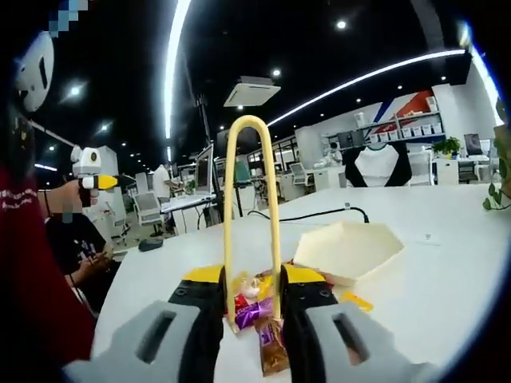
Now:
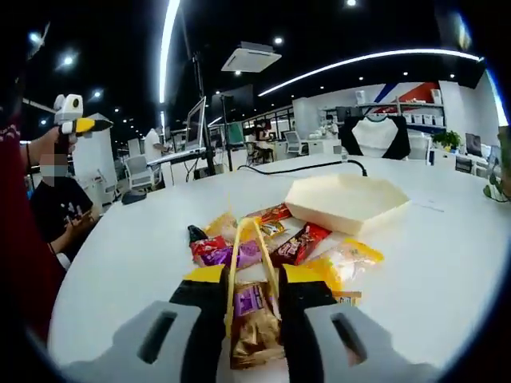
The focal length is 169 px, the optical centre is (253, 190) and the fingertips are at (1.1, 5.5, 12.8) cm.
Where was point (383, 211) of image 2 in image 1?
[380, 262]
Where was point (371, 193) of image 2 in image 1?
[371, 241]
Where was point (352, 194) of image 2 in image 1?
[354, 243]
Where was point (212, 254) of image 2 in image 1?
[238, 312]
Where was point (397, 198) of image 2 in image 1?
[394, 245]
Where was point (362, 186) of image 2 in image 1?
[364, 234]
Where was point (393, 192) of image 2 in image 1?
[390, 239]
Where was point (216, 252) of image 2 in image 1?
[241, 310]
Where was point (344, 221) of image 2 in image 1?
[343, 279]
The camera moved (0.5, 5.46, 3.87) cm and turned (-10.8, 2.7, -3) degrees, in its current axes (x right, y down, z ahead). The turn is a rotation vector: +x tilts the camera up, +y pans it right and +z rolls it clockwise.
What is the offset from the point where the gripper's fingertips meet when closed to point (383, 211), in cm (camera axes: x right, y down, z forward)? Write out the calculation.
Match in image 1: (380, 262)
Lens distortion: too large to triangulate
Estimated depth ≈ 18.8 cm
Right of the camera ≈ 18.8 cm
Down from the camera ≈ 3.0 cm
From the fingertips = (right, down, depth) - fingertips = (18.8, 3.0, 18.8) - (1.1, 5.5, 12.8) = (17.7, -2.5, 6.0) cm
Is that point where the fingertips would close? no
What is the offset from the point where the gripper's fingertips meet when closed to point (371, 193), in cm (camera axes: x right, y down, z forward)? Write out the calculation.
Match in image 1: (371, 241)
Lens distortion: too large to triangulate
Estimated depth ≈ 25.2 cm
Right of the camera ≈ 21.6 cm
Down from the camera ≈ 0.6 cm
From the fingertips = (right, down, depth) - fingertips = (21.6, 0.6, 25.2) - (1.1, 5.5, 12.8) = (20.5, -4.9, 12.4) cm
Is that point where the fingertips would close? no
